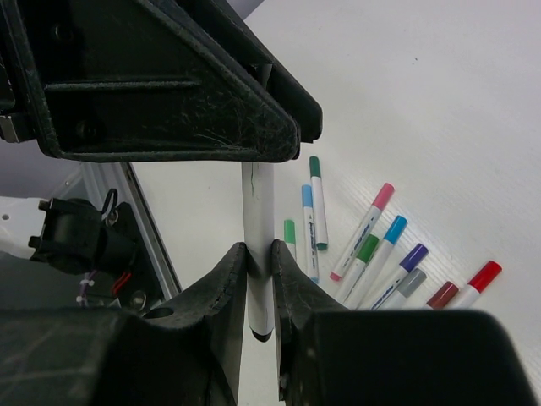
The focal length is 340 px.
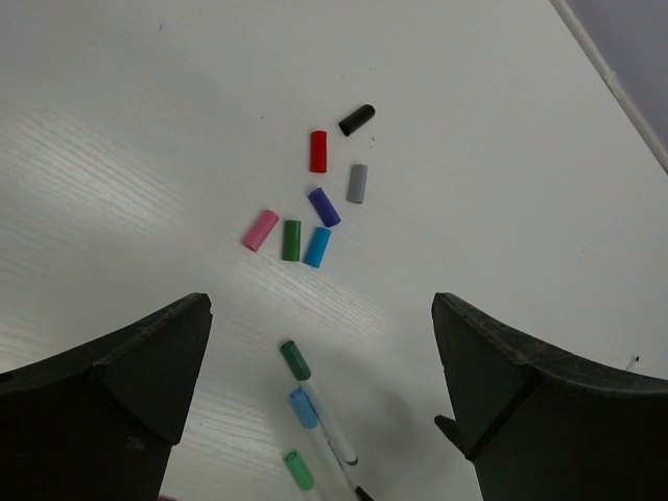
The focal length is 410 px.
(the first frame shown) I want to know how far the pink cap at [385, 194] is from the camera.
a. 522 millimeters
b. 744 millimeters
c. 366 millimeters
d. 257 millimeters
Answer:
c.
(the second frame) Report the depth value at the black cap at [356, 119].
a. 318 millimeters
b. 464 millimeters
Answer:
a.
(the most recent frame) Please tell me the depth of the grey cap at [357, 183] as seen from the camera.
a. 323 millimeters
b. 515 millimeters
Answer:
a.
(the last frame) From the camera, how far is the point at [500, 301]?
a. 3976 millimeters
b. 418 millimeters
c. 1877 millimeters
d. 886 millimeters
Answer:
b.
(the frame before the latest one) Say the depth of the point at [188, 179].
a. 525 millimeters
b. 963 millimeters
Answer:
a.
